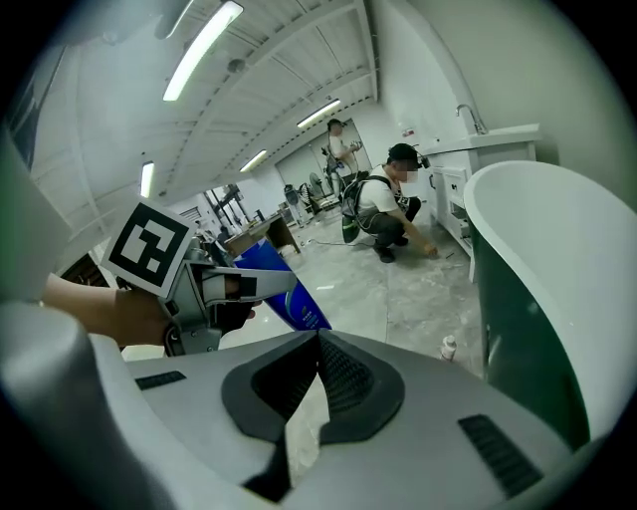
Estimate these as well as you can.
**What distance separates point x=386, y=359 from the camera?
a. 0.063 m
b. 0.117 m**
a. 0.063 m

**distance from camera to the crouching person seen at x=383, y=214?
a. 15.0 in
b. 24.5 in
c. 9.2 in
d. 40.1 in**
d. 40.1 in

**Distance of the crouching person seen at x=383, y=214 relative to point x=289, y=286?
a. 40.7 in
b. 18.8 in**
a. 40.7 in

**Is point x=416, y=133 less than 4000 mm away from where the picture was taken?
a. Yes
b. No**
a. Yes

